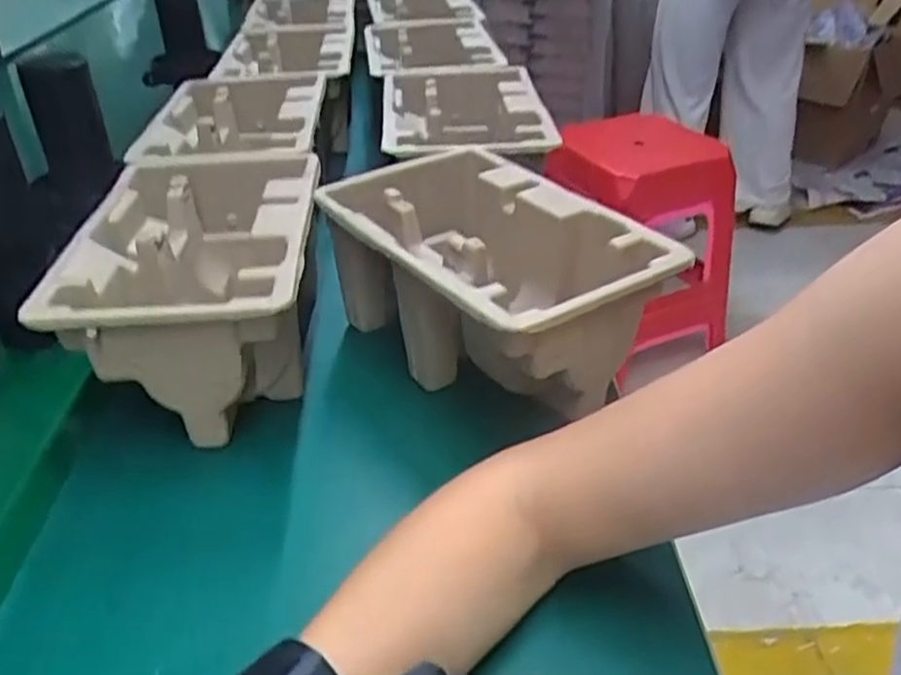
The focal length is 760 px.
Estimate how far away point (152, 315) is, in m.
0.474
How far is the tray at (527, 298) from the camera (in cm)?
52.4
